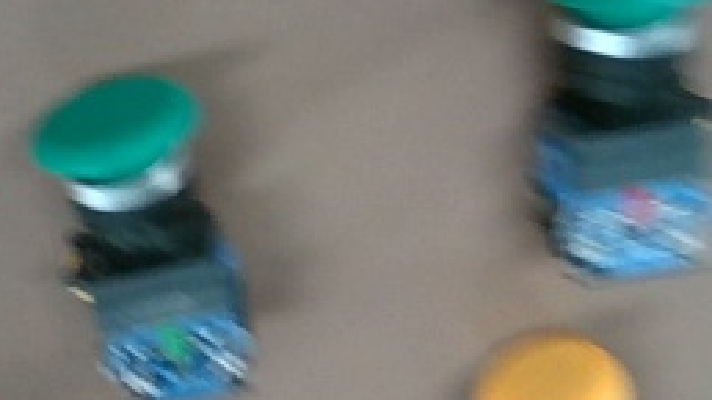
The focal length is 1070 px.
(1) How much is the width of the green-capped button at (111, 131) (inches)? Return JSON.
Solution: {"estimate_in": 1.5}
